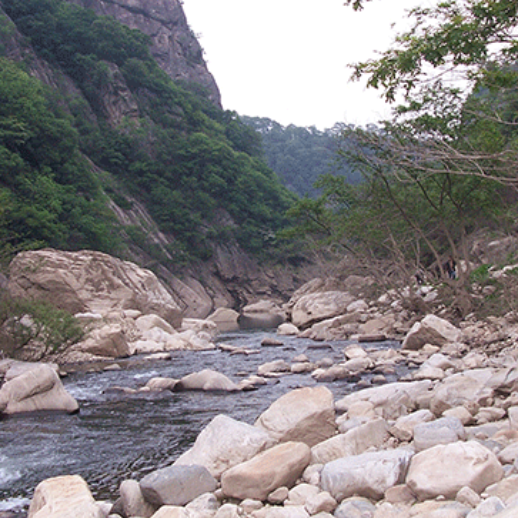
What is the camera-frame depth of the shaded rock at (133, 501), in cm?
484.4
